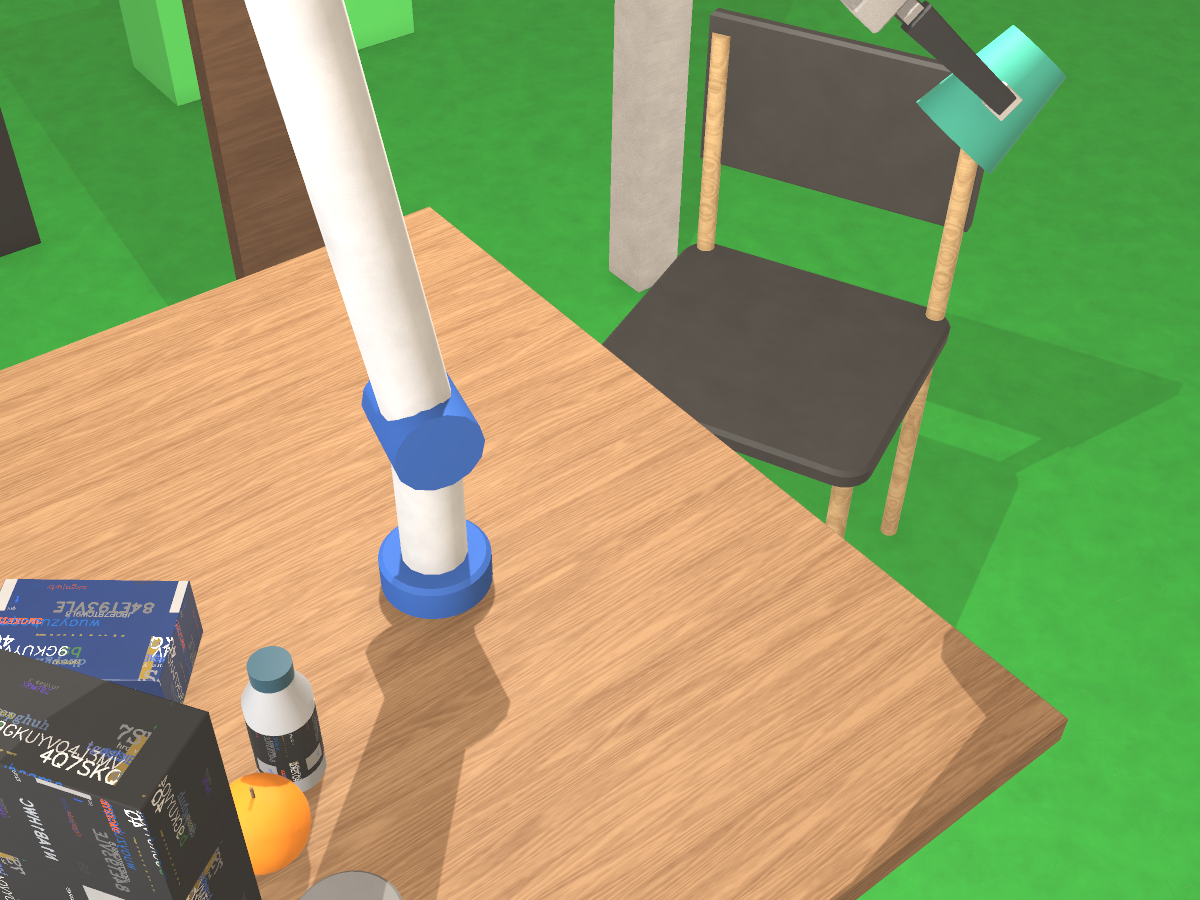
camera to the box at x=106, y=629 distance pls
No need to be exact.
Somewhere near 1027 mm.
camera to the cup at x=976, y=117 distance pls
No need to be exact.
Somewhere near 1047 mm.
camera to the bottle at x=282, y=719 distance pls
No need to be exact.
Somewhere near 939 mm.
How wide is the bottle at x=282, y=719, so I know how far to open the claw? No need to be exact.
The bottle at x=282, y=719: about 47 mm.
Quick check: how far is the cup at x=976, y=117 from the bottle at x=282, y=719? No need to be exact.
I'd say 665 mm.
